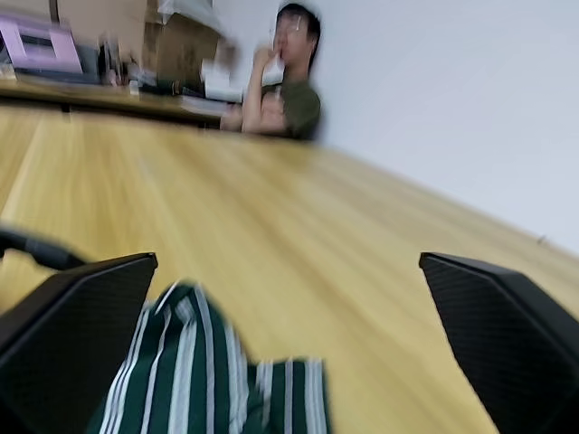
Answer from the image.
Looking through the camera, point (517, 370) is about 5 centimeters away.
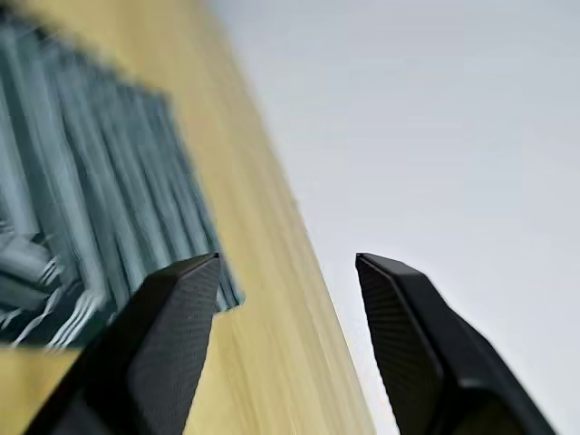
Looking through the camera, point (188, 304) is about 7 centimeters away.
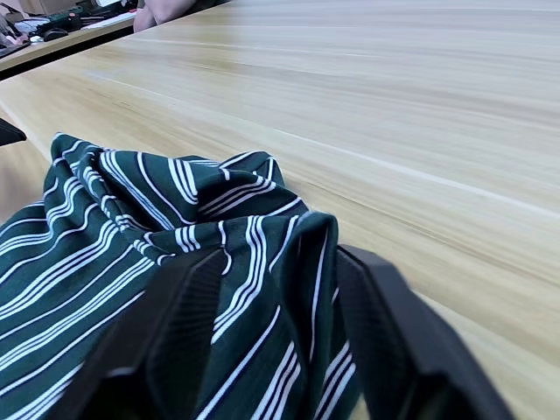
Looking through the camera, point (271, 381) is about 11 centimeters away.
